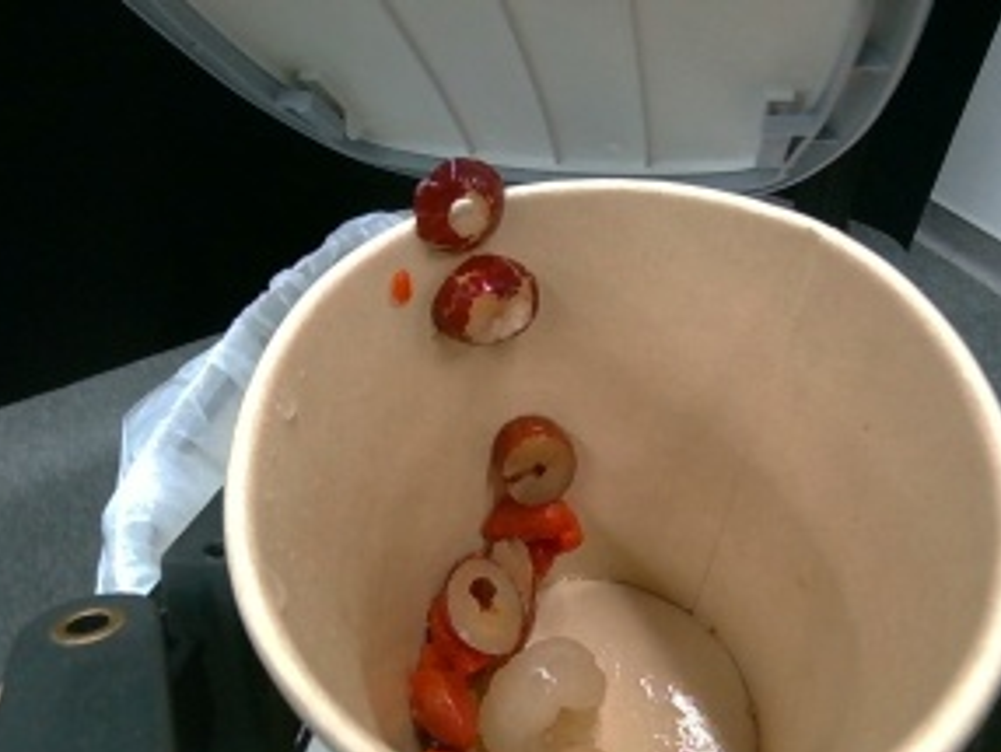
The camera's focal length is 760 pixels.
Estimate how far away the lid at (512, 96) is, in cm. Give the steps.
Physical size: about 19.2 cm
Endpoints: (243, 96), (887, 96)
Size in the image = 887 - 243 = 644 px
Distance = focal length * physical size / size in the image = 760 * 19.2 / 644 = 22.7 cm
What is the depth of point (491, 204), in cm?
9.6
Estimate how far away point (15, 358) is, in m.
1.31
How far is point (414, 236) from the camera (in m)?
0.09
